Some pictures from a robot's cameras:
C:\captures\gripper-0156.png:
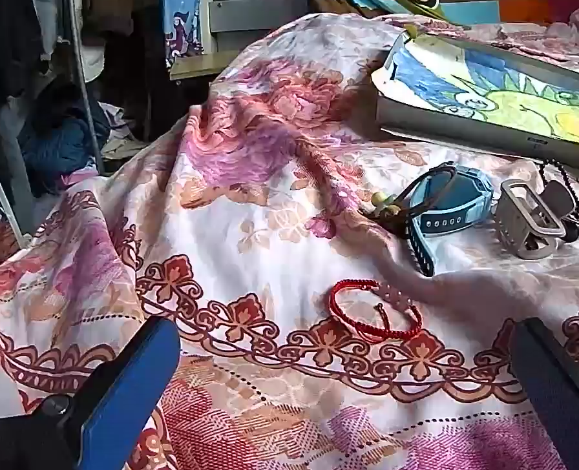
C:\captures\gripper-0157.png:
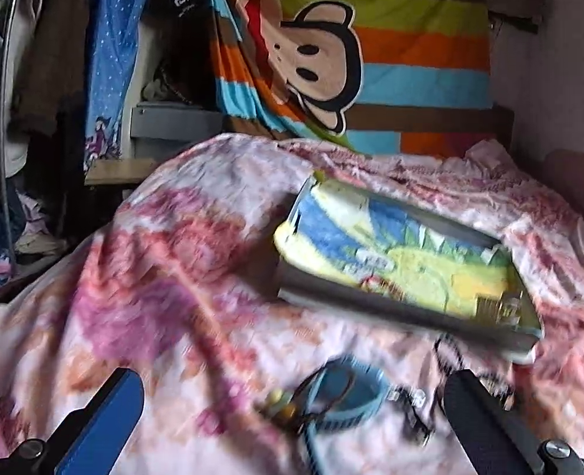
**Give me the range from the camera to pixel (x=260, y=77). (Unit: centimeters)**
145.9 centimetres

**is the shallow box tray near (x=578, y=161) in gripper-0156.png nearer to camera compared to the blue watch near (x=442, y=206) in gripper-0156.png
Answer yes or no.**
no

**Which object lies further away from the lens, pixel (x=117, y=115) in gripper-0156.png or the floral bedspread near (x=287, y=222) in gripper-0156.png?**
pixel (x=117, y=115) in gripper-0156.png

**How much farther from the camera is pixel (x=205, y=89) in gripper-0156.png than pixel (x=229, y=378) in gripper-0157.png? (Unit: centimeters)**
83.5 centimetres

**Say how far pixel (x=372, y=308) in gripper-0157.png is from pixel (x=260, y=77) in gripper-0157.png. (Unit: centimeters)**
134.7 centimetres

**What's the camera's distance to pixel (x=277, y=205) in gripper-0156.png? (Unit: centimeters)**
28.3 centimetres

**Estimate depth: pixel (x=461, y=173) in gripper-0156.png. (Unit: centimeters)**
27.7 centimetres

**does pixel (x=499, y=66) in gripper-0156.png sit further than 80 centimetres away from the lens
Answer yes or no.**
no

